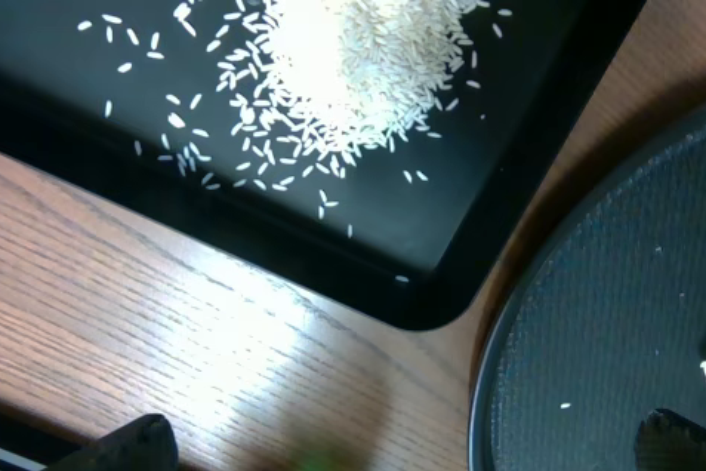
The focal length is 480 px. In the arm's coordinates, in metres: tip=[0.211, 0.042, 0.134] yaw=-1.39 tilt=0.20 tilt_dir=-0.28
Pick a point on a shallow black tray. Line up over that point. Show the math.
Shallow black tray: pixel (24, 76)
Where the gripper would land: (379, 254)
Error right in the picture: about -0.147 m
Error up in the picture: about 0.079 m
Picture right, in the arm's axes = (cos(yaw), sin(yaw)) = (cos(-1.39), sin(-1.39)) = (0.180, -0.984)
Picture up, in the arm's axes = (-sin(yaw), cos(yaw)) = (0.984, 0.180)
Move = error right * picture right + error up * picture up = -0.147 * (0.180, -0.984) + 0.079 * (0.984, 0.180) = (0.051, 0.159) m
Goal = tip + move = (0.211, 0.042) + (0.051, 0.159) = (0.262, 0.201) m
Length of the move = sqrt(0.051^2 + 0.159^2) = 0.167 m
Lined up to begin with (within 0.02 m)? 0.167 >= 0.02, so no
